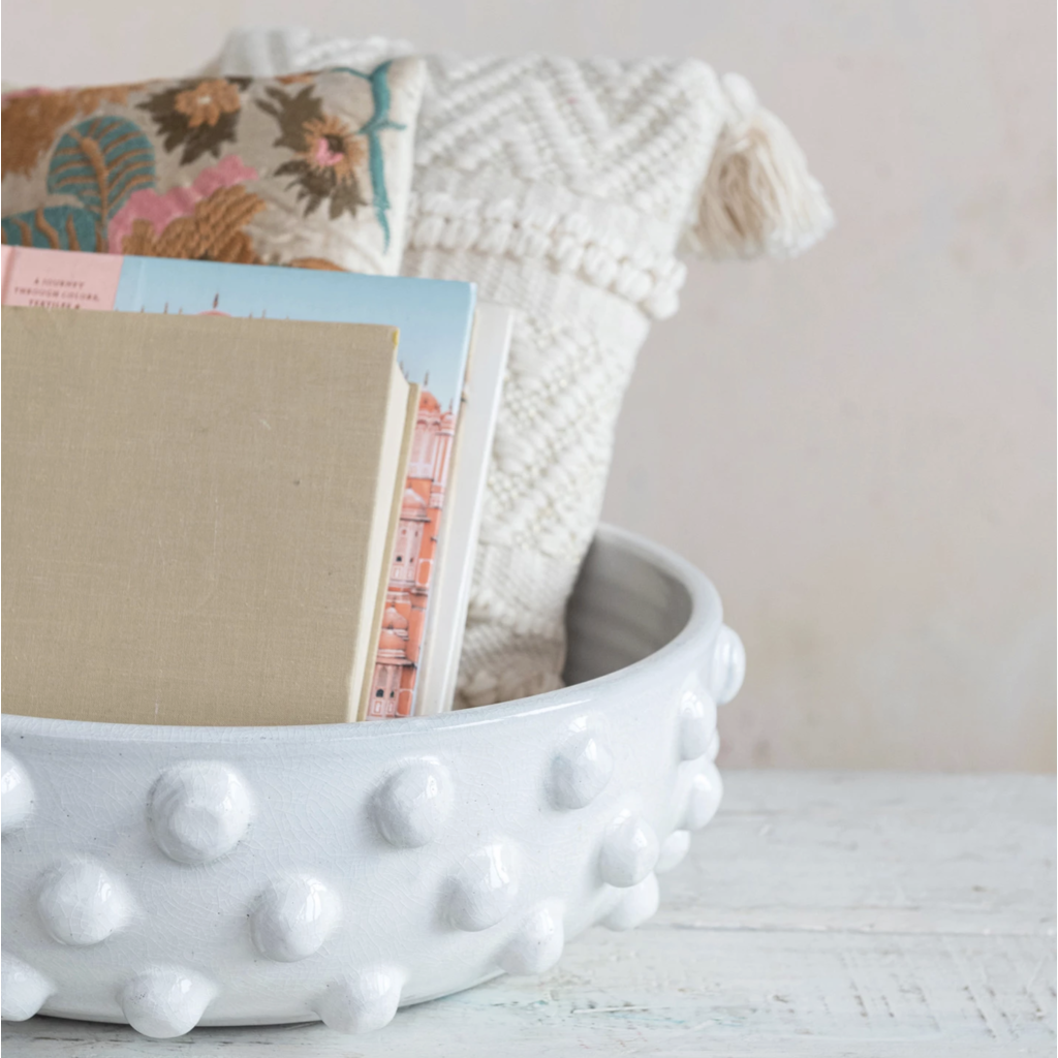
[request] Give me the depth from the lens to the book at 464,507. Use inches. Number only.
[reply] 25.1
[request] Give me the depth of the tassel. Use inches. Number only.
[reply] 29.7
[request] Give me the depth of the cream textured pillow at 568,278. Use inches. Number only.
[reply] 27.8
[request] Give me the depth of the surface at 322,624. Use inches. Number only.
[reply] 21.4
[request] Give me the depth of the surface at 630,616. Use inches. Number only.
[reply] 28.2
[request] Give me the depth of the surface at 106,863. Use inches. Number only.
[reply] 19.7
